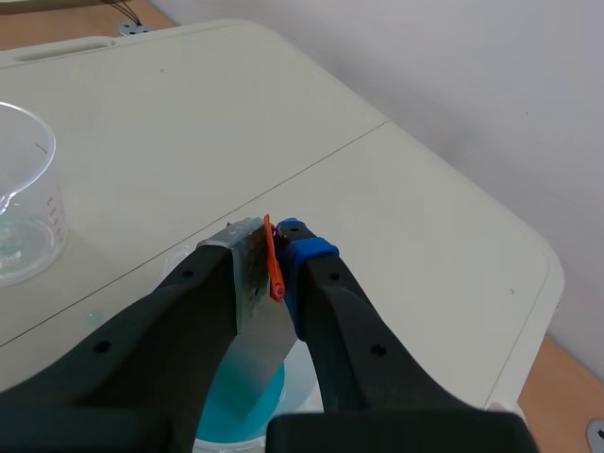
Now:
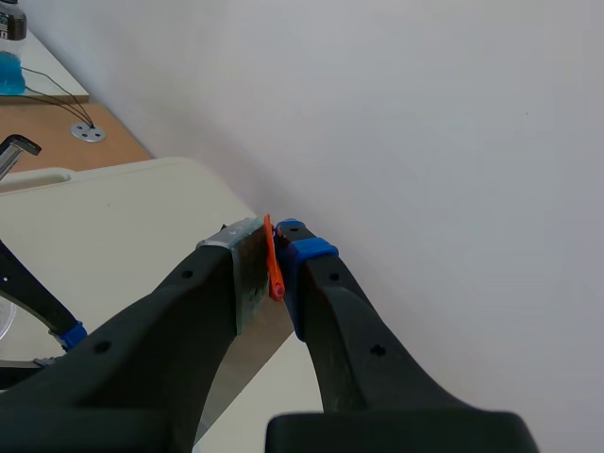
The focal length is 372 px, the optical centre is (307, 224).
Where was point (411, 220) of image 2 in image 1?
[541, 58]
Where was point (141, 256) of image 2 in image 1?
[204, 121]
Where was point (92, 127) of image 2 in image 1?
[139, 25]
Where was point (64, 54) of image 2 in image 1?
out of view
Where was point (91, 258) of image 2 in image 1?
[147, 124]
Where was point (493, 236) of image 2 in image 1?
out of view
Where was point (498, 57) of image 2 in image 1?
out of view
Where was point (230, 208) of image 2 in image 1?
[302, 70]
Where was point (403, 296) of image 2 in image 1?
[524, 167]
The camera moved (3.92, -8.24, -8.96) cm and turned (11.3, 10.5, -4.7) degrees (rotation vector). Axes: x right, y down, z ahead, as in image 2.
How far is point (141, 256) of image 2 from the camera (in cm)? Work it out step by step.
Match in image 1: (204, 121)
Lens distortion: small
Corrected for the turn = (204, 121) rotated by (-11.3, -10.5, 4.7) degrees = (138, 182)
Disparity in y = 182 − 256 = -74 px
Pixels from centre = 182 − 224 = -42 px
Depth = (focal length × move down − pixels from centre × move ahead) / disparity = (372 × (-8.24) − (-42) × (-8.96)) / (-74) = (-3065.28 − 376.32) / (-74) = -3441.6 / (-74) = 46.5 cm
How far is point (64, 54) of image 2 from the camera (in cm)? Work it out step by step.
Match in image 1: out of view, so can't triangulate
Depth by eye ≈ 103.7 cm
